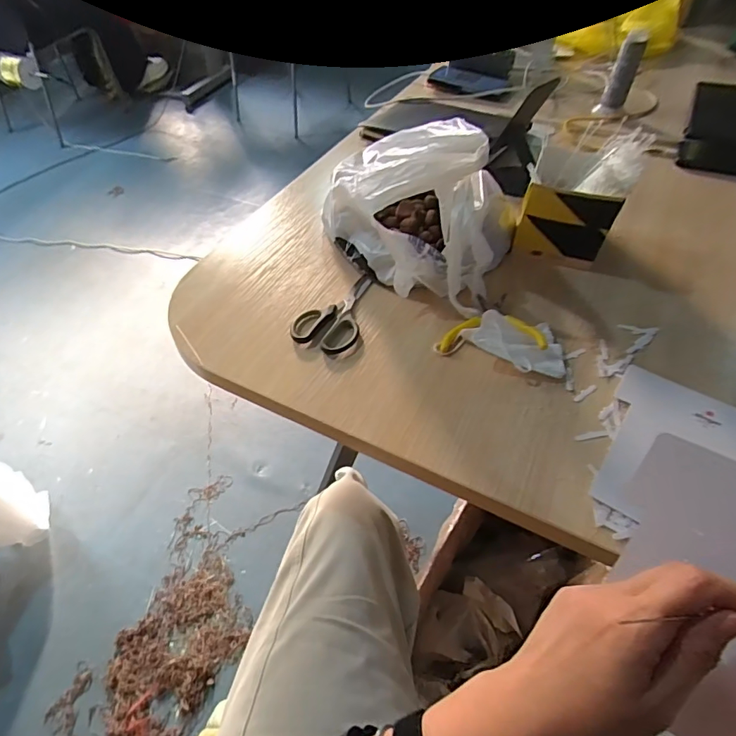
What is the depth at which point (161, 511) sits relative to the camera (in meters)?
1.169

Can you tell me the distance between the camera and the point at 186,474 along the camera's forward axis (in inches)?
49.16

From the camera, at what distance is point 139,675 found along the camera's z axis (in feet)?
2.997

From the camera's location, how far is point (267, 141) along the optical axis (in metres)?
2.646

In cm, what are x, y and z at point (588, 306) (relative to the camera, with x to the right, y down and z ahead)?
(26.4, -7.2, 59.6)

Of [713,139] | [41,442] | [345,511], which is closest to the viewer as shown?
[345,511]

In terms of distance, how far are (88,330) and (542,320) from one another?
1.633 m

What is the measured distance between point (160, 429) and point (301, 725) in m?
1.098

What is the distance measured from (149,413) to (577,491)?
1303 mm

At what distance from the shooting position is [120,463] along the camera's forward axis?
126.7 cm

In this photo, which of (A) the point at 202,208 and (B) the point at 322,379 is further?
(A) the point at 202,208

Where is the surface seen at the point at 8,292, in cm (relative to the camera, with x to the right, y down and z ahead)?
(-142.0, -29.6, 174.9)

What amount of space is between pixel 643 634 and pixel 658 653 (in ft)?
0.043

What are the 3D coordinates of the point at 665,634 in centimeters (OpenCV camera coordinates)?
(15.0, 13.7, 24.0)

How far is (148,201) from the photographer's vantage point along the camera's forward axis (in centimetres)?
221.3

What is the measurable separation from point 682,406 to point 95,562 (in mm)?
1237

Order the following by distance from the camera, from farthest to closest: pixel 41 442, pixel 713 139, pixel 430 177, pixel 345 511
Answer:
1. pixel 41 442
2. pixel 713 139
3. pixel 345 511
4. pixel 430 177

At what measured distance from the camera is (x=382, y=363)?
20.68 inches

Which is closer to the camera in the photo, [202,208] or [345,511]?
[345,511]

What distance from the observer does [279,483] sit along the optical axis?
4.097 ft

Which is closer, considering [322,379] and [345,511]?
[322,379]

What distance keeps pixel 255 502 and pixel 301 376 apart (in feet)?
2.676

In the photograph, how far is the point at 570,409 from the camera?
0.485 m
